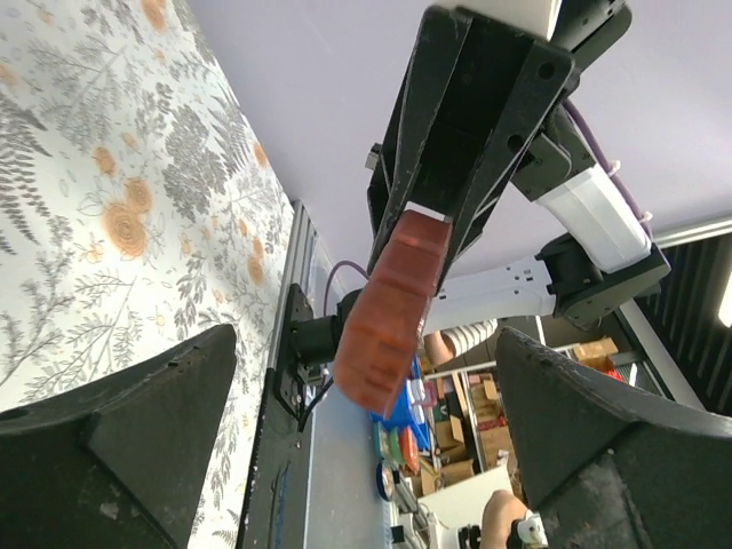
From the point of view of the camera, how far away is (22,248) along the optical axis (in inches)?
10.24

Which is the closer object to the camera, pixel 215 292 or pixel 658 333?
pixel 215 292

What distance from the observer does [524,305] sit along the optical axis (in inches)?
20.50

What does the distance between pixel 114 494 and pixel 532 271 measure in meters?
0.506

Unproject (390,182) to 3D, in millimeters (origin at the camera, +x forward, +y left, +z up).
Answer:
(225, -12, 49)

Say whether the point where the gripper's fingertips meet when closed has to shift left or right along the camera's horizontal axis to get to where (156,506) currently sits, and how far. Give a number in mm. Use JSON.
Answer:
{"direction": "left", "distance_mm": 44}

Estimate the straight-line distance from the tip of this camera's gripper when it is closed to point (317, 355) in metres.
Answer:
0.451

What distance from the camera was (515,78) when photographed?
0.210m

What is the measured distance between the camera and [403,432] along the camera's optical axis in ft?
2.920

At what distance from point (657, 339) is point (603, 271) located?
14.685 feet

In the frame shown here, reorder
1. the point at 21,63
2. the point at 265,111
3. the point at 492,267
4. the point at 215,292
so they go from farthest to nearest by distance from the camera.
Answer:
the point at 492,267, the point at 265,111, the point at 215,292, the point at 21,63

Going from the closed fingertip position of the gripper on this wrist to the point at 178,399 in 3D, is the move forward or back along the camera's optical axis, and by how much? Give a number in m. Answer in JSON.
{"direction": "back", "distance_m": 0.043}

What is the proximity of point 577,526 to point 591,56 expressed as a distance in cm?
29.1

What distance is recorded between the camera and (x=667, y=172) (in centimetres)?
79.9

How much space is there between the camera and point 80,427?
0.070 m

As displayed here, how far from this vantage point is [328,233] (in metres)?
0.882

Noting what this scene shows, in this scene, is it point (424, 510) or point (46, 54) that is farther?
point (424, 510)

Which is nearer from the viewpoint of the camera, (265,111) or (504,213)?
(265,111)

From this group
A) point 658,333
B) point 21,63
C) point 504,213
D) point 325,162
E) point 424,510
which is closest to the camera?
point 21,63

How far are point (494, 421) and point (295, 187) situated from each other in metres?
3.747

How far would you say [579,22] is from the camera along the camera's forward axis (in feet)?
0.835

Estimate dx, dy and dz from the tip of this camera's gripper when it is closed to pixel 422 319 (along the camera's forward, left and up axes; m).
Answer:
(-0.008, -0.019, 0.006)

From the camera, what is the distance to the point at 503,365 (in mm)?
138

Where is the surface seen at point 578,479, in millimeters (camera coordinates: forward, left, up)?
(90, -43, -41)

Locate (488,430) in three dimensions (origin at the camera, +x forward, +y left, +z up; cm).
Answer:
(398.0, -108.7, -136.1)

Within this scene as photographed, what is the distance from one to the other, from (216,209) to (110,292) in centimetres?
20.9

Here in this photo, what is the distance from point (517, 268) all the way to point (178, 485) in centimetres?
48.3
